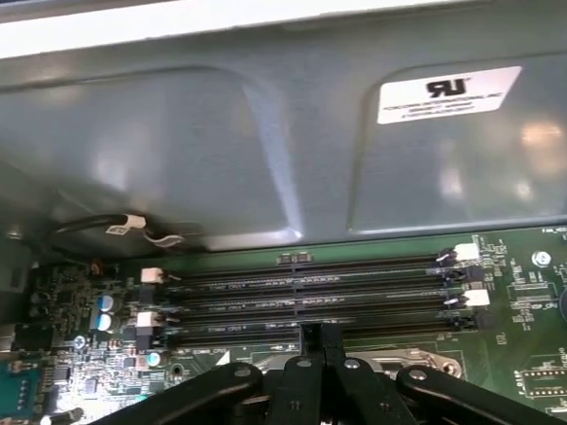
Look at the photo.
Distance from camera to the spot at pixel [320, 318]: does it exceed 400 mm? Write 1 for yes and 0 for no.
0
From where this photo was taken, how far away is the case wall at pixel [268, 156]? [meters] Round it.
The distance between the lens and the case wall at pixel [268, 156] is 0.12 m.
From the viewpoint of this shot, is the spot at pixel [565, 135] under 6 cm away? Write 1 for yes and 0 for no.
0
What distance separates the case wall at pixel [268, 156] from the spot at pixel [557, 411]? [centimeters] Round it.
The segment joining the case wall at pixel [268, 156] and the spot at pixel [557, 411] has a length of 16 cm.
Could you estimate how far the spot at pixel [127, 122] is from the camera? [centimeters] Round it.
Along the camera's viewing axis, the spot at pixel [127, 122] is 10 cm out.
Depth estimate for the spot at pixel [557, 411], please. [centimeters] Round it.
The depth of the spot at pixel [557, 411] is 16 cm.
